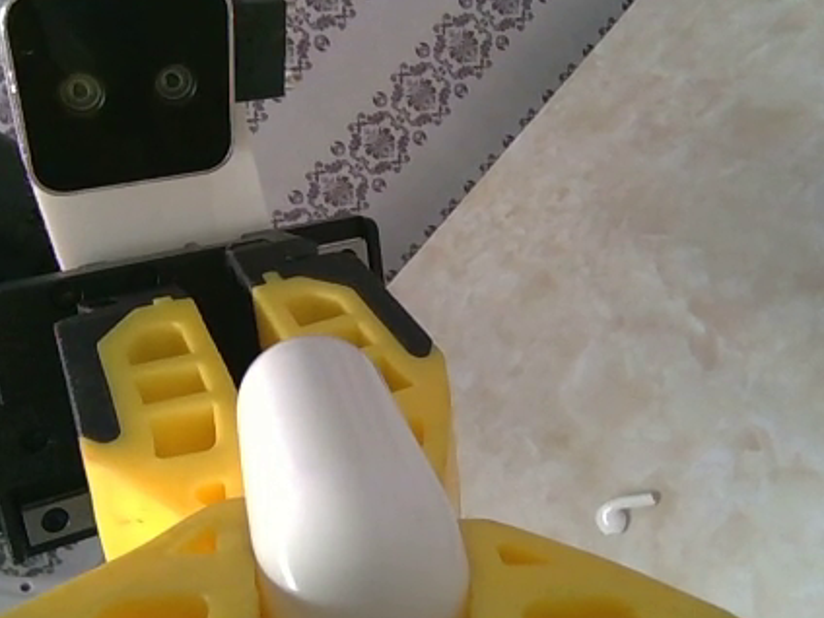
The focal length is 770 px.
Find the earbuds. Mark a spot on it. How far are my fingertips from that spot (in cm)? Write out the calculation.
Where the fingertips would meet: pixel (370, 555), depth: about 9.3 cm
Earbuds: pixel (624, 514), depth: about 40.6 cm
Forward = object depth - fingertip depth = 40.6 - 9.3 = 31.3 cm
Right of the fingertips: about 13.7 cm
Down from the fingertips: about 9.7 cm
Straight-line distance = sqrt(forward^2 + right^2 + down^2) = sqrt(31.3^2 + 13.7^2 + 9.7^2) = 35.5 cm
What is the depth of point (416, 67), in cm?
71.1
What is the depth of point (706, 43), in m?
0.581
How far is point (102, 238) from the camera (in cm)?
17.2
